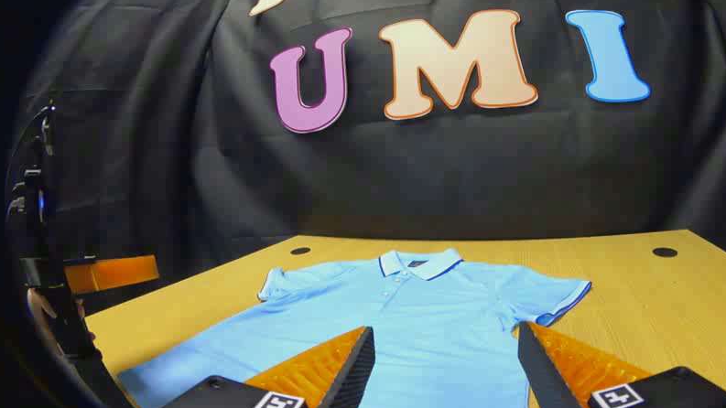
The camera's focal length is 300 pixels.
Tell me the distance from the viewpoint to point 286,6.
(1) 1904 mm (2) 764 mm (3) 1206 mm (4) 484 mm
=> 2
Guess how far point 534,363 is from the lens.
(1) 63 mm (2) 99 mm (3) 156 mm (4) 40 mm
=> 2
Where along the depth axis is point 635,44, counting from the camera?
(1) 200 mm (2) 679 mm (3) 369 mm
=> 3
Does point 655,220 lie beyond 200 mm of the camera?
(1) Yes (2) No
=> 1
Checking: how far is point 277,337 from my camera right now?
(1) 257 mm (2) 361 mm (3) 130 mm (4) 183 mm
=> 2
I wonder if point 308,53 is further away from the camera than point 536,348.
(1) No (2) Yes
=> 2
